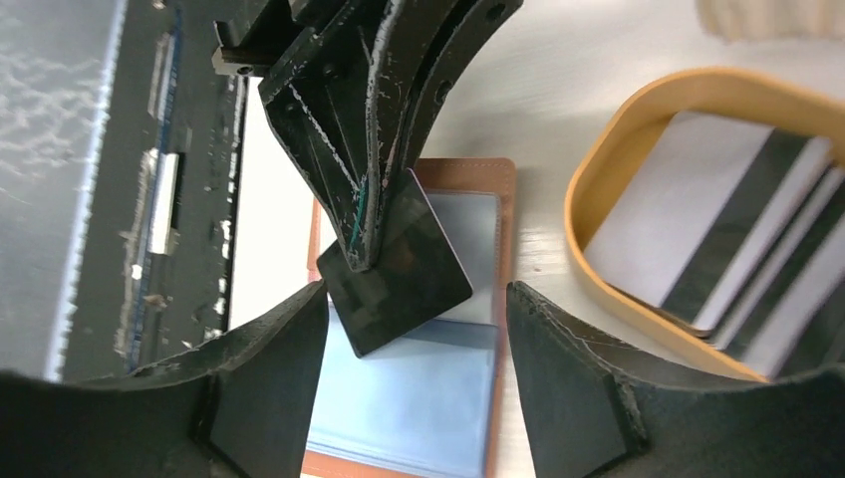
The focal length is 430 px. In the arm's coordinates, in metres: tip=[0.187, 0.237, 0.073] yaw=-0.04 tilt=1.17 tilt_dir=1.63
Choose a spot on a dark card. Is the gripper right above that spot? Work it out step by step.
Dark card: pixel (389, 298)
Going straight down, the gripper lands at: (425, 294)
Gap right in the picture ≈ -0.019 m
Gap up in the picture ≈ 0.001 m
Picture right, in the arm's axes = (cos(yaw), sin(yaw)) = (cos(-0.04), sin(-0.04)) = (0.999, -0.040)
Picture up, in the arm's axes = (-sin(yaw), cos(yaw)) = (0.040, 0.999)
Move = gap right * picture right + gap up * picture up = -0.019 * (0.999, -0.040) + 0.001 * (0.040, 0.999) = (-0.019, 0.002) m
Target = tip + move = (0.187, 0.237) + (-0.019, 0.002) = (0.168, 0.239) m
Distance to move = sqrt((-0.019)^2 + 0.002^2) = 0.019 m
Lined up (within 0.02 m)? 0.019 < 0.02, so yes
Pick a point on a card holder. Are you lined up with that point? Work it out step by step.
Card holder: pixel (467, 184)
Going straight down, the gripper lands at: (425, 294)
Gap right in the picture ≈ 0.014 m
Gap up in the picture ≈ 0.053 m
Picture right, in the arm's axes = (cos(yaw), sin(yaw)) = (cos(-0.04), sin(-0.04)) = (0.999, -0.040)
Picture up, in the arm's axes = (-sin(yaw), cos(yaw)) = (0.040, 0.999)
Move = gap right * picture right + gap up * picture up = 0.014 * (0.999, -0.040) + 0.053 * (0.040, 0.999) = (0.016, 0.052) m
Target = tip + move = (0.187, 0.237) + (0.016, 0.052) = (0.203, 0.289) m
Distance to move = sqrt(0.016^2 + 0.052^2) = 0.054 m
Lined up (within 0.02 m)? 0.054 >= 0.02, so no
